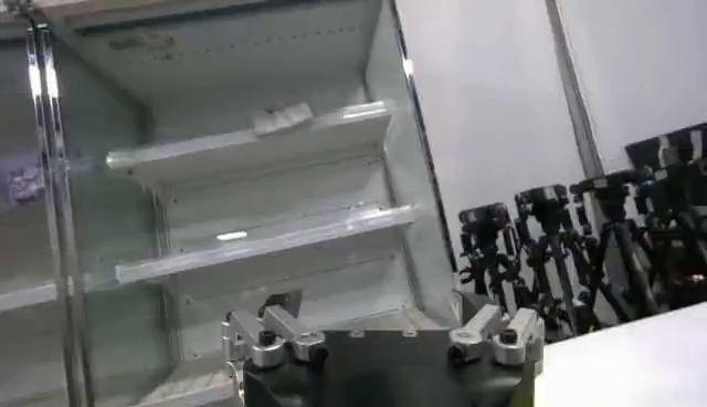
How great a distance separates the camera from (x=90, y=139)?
3.411 feet

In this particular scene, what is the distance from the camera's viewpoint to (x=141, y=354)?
1.106 m

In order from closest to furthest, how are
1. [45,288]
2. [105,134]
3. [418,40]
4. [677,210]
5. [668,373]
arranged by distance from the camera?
1. [668,373]
2. [45,288]
3. [105,134]
4. [677,210]
5. [418,40]

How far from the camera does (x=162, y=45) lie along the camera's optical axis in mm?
1150

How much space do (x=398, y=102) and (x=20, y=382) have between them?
5.175ft

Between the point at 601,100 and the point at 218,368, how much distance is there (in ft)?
7.008

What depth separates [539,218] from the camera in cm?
133.6

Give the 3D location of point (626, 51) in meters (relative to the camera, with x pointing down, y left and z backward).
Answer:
(-0.828, -1.440, -1.912)

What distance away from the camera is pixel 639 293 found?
127.3cm

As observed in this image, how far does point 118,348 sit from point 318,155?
905 mm

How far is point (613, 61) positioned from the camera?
1.897 meters

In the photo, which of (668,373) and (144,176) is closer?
(668,373)

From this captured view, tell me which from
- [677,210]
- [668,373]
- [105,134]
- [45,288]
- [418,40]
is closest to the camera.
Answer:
[668,373]

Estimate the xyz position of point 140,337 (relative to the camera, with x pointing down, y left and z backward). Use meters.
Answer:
(0.400, 0.661, -1.118)

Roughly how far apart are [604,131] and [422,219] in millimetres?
1363

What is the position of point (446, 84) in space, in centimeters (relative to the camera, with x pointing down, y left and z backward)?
(-60.2, -45.0, -177.4)

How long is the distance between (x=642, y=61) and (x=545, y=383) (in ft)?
7.068

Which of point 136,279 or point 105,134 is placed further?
point 105,134

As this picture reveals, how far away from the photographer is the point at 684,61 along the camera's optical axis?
194.3 cm

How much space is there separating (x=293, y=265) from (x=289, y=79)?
0.770 metres

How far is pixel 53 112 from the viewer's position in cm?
92.7

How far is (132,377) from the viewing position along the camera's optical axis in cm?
102.8
